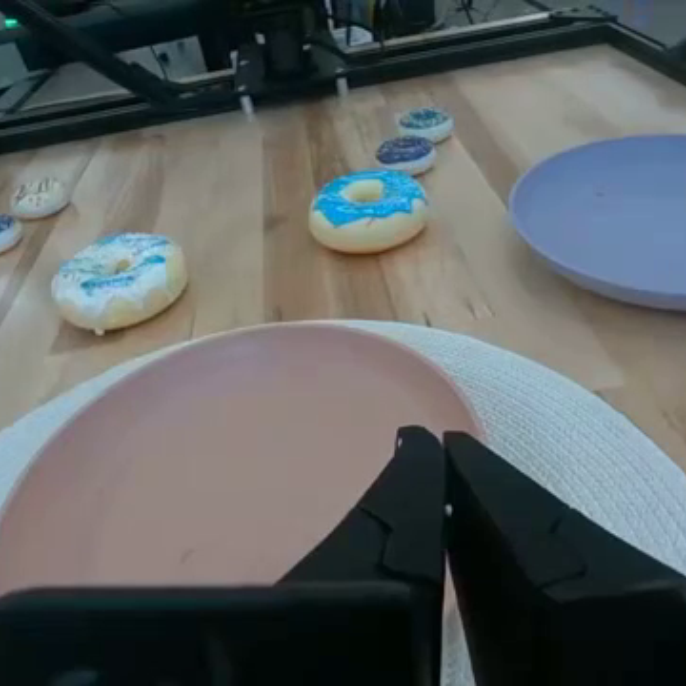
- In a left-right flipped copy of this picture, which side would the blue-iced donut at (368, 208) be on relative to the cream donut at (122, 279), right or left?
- left
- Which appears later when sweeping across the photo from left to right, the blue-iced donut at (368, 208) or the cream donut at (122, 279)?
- the blue-iced donut
